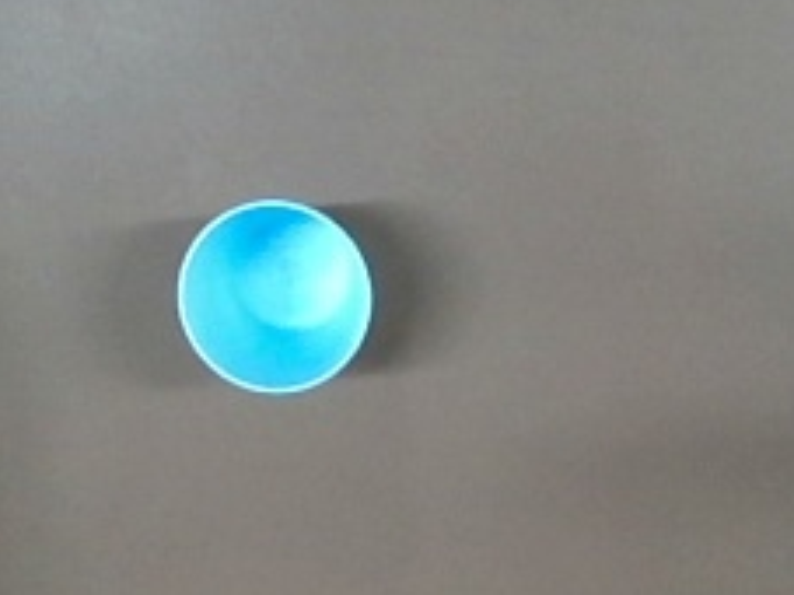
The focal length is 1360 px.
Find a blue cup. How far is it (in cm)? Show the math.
Position in the image: (274, 288)
Opposite edges: (276, 201), (276, 393)
Size in pixels = 393 - 201 = 192 px
Actual size ~ 8.5 cm
Depth = focal length * actual size / size in pixels = 1360 * 8.5 / 192 = 60.2 cm
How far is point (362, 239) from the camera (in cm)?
61.5
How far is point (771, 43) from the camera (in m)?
0.592
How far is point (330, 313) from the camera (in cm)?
60.5
